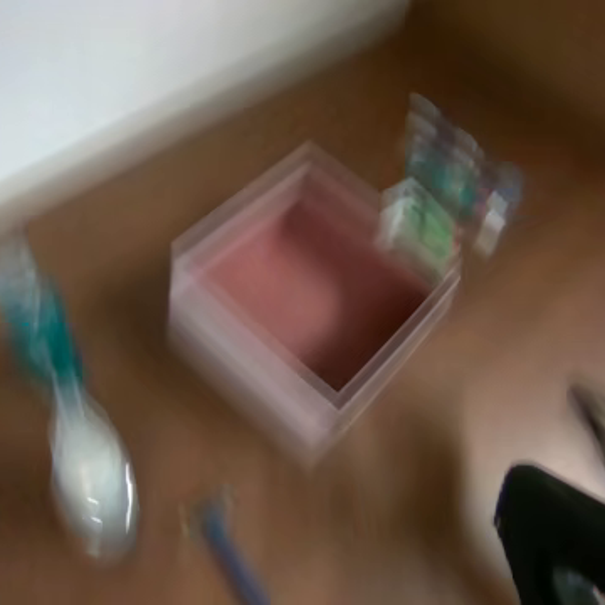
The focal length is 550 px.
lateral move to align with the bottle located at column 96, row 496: Left: 9.4 centimeters
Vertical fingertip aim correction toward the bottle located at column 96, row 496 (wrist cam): Down
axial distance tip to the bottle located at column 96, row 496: 18.5 centimeters
